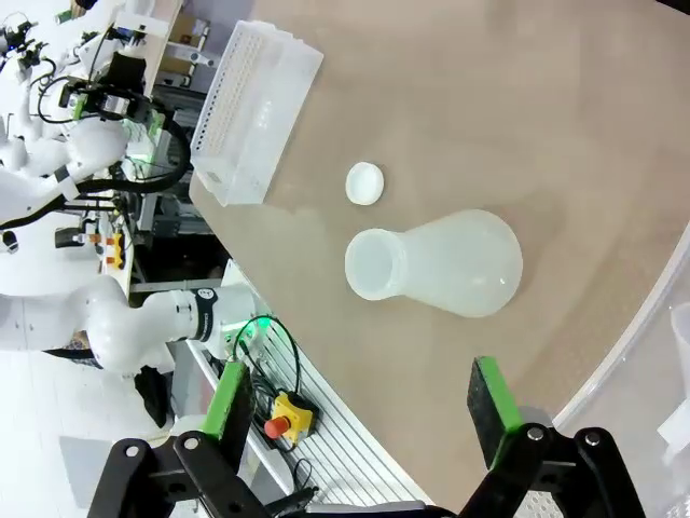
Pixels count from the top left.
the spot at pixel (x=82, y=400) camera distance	2327 millimetres
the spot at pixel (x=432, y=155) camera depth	413 millimetres
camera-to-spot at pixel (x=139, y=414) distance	2522 millimetres
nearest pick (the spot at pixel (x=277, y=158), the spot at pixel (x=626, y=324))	the spot at pixel (x=626, y=324)
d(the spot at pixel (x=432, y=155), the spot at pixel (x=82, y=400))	3032 millimetres
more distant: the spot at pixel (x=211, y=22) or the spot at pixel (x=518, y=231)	the spot at pixel (x=211, y=22)
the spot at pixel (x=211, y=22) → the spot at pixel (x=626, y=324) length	3574 millimetres
